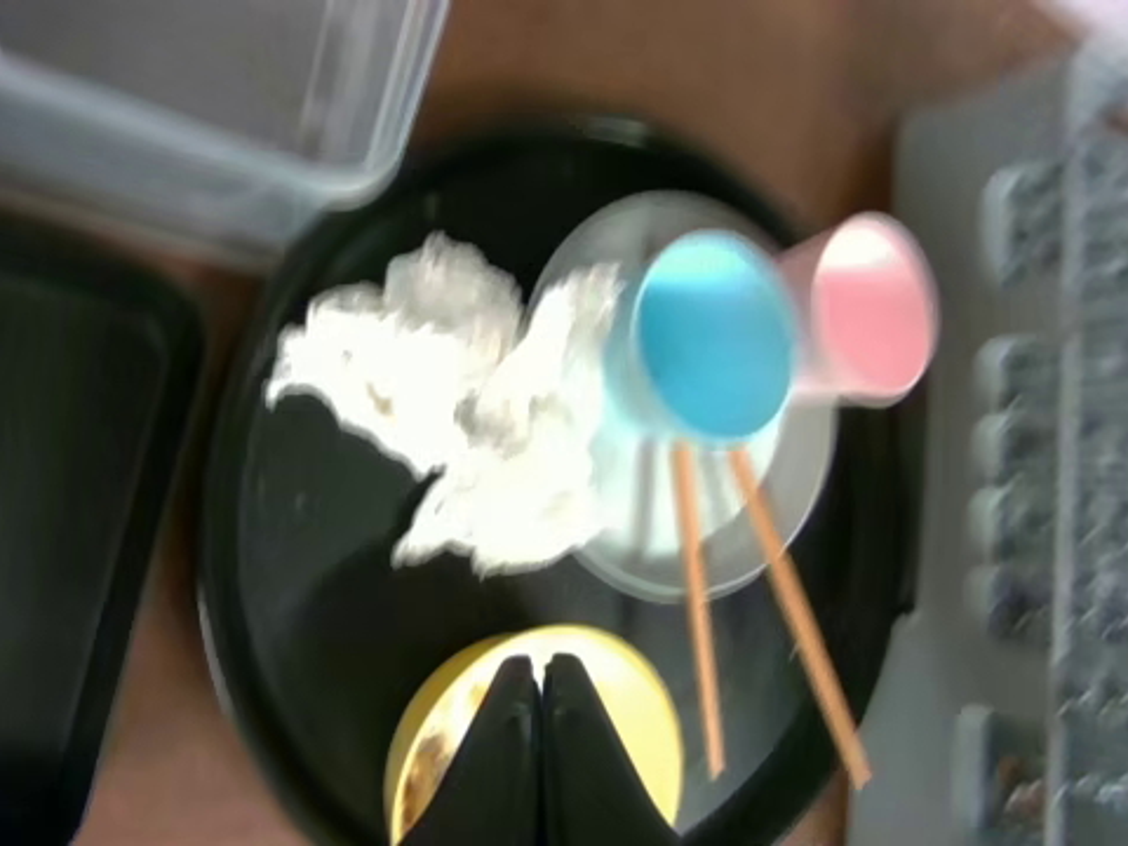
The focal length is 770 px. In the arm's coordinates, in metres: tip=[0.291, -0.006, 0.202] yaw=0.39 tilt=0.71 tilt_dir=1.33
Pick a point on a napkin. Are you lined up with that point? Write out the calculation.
Napkin: pixel (442, 412)
Where the gripper would land if lowered vertically: (284, 562)
Offset right in the picture ≈ 0.053 m
Offset up in the picture ≈ 0.058 m
Picture right, in the arm's axes = (cos(yaw), sin(yaw)) = (cos(0.39), sin(0.39)) = (0.925, 0.380)
Picture up, in the arm's axes = (-sin(yaw), cos(yaw)) = (-0.380, 0.925)
Move = offset right × picture right + offset up × picture up = 0.053 × (0.925, 0.380) + 0.058 × (-0.380, 0.925) = (0.027, 0.074) m
Target = tip + move = (0.291, -0.006) + (0.027, 0.074) = (0.318, 0.068) m
Distance to move = √(0.027² + 0.074²) = 0.079 m
Lined up (within 0.02 m)? 0.079 ≥ 0.02, so no
